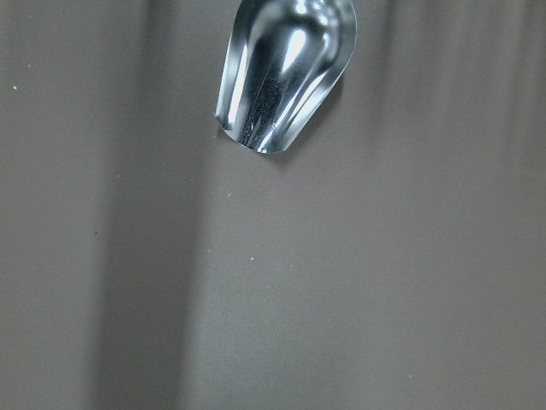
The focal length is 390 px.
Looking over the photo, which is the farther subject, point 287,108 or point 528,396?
point 528,396

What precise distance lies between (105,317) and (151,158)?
157 mm

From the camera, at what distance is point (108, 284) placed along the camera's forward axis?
0.370 m

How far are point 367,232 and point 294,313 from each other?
10.2 centimetres

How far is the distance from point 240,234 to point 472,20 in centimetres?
27.9

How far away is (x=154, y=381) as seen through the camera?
0.381 meters

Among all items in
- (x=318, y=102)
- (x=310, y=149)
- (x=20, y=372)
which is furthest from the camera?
(x=20, y=372)

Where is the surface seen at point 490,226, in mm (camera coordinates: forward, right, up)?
(364, 199, -21)

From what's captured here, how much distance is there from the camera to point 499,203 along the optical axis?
36.1 cm

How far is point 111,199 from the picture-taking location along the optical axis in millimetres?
362

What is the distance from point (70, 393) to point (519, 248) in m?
0.450

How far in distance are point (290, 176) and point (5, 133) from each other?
26.1 centimetres

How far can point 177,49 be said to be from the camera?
0.347 m

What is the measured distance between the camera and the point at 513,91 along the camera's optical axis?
35.0 cm

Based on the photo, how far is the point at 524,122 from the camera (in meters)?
0.353

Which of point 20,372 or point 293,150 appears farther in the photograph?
point 20,372

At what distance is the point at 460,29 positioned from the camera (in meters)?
0.344

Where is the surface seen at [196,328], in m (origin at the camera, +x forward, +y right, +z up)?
(0.375, -0.074, -0.118)

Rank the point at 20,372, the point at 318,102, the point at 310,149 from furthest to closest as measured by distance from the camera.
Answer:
1. the point at 20,372
2. the point at 310,149
3. the point at 318,102

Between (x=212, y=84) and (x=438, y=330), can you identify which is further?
(x=438, y=330)

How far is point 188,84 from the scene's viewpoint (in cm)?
35.0

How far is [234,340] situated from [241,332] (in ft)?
0.033

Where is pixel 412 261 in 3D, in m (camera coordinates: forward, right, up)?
(0.367, 0.129, -0.054)
